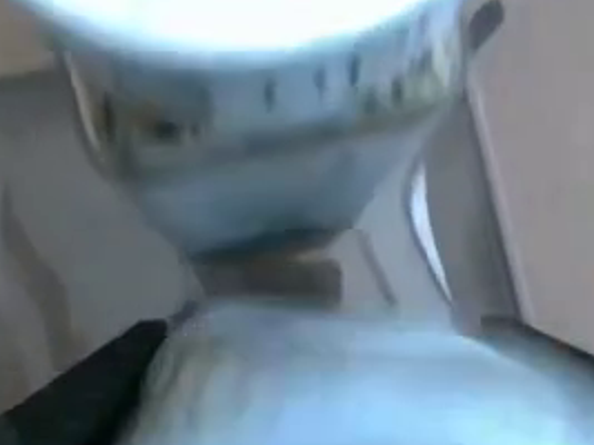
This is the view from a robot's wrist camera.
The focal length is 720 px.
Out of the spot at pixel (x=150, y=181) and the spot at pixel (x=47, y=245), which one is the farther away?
the spot at pixel (x=47, y=245)
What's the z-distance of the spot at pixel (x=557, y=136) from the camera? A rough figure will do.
17 cm
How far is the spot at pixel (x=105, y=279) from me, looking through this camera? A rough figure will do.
16 cm
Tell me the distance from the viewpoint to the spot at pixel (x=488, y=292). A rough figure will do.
16 cm
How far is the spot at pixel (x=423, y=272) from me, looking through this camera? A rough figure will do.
16 cm
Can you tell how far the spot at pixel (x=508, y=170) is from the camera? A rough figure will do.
16 cm
